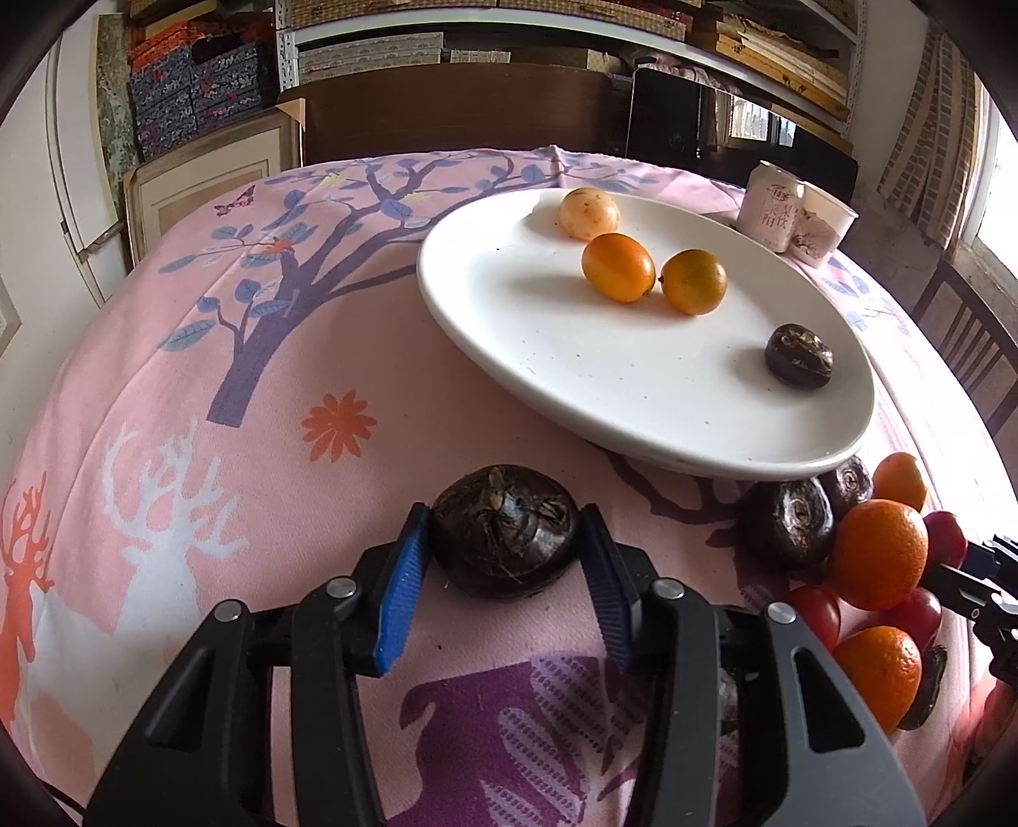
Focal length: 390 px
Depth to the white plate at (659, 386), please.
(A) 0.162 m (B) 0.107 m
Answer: (A) 0.162 m
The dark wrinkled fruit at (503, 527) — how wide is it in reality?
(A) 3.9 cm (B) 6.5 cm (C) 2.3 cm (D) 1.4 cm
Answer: (A) 3.9 cm
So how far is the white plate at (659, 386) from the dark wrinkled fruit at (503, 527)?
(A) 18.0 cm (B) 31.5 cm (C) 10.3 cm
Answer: (C) 10.3 cm
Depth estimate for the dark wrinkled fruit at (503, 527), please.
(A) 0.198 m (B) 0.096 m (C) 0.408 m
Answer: (B) 0.096 m
